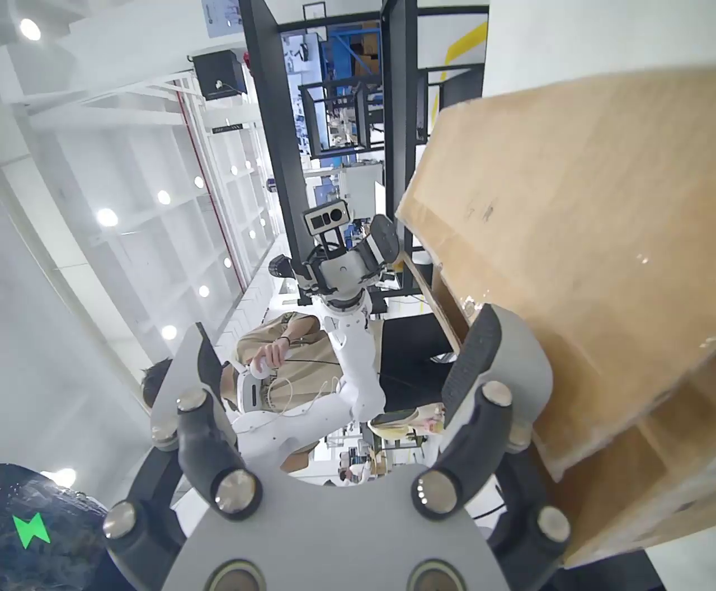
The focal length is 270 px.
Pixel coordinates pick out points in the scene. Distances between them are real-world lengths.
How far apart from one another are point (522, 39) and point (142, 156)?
482.3cm

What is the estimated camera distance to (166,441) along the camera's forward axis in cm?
7.2

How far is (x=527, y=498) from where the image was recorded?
67 mm

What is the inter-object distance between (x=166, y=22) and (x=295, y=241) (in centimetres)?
360.4

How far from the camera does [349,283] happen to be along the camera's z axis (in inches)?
14.18

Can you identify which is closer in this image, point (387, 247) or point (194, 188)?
point (387, 247)

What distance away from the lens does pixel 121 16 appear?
7.797ft

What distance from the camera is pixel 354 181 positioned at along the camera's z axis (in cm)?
341.4

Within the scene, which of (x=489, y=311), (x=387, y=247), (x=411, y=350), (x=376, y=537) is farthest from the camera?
(x=411, y=350)

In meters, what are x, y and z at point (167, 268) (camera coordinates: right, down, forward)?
(-2.695, -0.308, 3.842)

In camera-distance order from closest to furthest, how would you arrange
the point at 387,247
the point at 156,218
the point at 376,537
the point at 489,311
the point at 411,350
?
1. the point at 376,537
2. the point at 489,311
3. the point at 387,247
4. the point at 411,350
5. the point at 156,218

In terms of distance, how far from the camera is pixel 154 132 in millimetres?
3841

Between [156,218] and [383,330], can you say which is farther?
[156,218]

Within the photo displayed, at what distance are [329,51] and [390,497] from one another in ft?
12.310

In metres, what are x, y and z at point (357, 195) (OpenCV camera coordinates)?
(0.040, -1.198, 3.414)

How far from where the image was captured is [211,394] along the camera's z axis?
0.081 meters

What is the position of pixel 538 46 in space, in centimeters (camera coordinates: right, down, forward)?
(24.7, -32.9, 33.3)

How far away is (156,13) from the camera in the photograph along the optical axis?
242.4cm

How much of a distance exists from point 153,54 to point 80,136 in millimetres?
1276

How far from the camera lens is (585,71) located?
10.61 inches

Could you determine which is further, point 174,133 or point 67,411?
point 174,133

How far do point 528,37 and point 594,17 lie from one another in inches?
5.07

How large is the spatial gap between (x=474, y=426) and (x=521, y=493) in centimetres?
2.2
